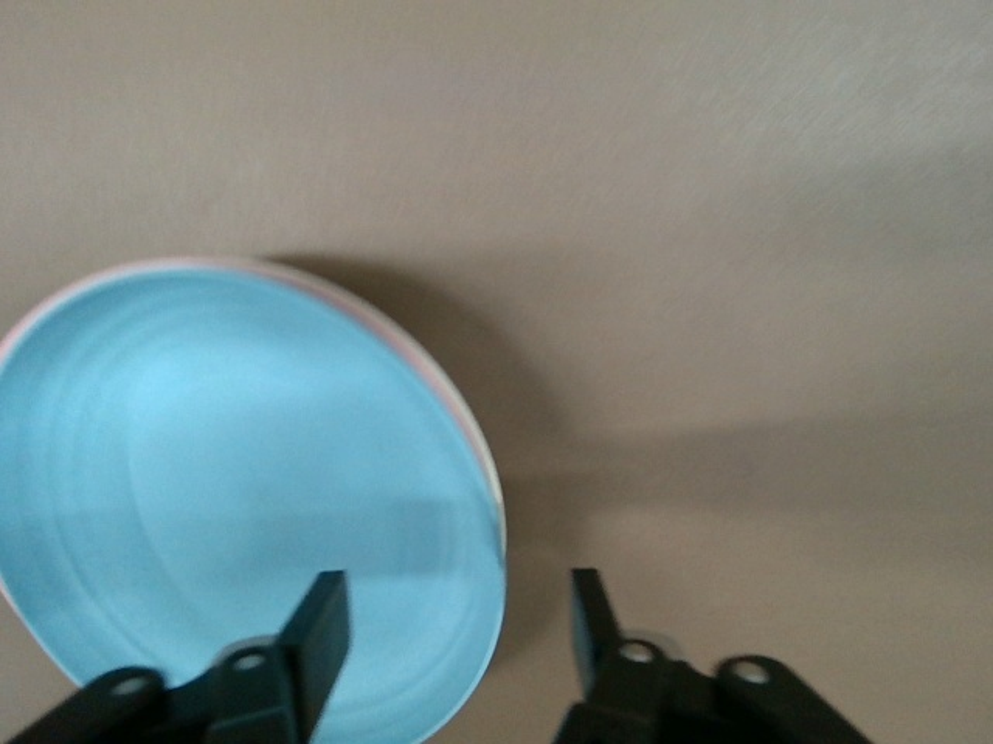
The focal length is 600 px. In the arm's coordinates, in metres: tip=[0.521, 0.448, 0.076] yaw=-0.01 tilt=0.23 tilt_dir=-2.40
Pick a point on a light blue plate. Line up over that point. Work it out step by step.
Light blue plate: pixel (225, 433)
Going straight down, the gripper lands at: (486, 519)
Error right in the image ≈ -0.105 m
Error up in the image ≈ 0.019 m
Image right, in the arm's axes = (cos(yaw), sin(yaw)) = (cos(-0.01), sin(-0.01)) = (1.000, -0.010)
Image up, in the arm's axes = (-sin(yaw), cos(yaw)) = (0.010, 1.000)
Move = error right * image right + error up * image up = -0.105 * (1.000, -0.010) + 0.019 * (0.010, 1.000) = (-0.105, 0.020) m
Target = tip + move = (0.521, 0.448) + (-0.105, 0.020) = (0.416, 0.468) m
Length of the move = sqrt((-0.105)^2 + 0.020^2) = 0.107 m
Lined up to begin with (within 0.02 m)? 0.107 >= 0.02, so no
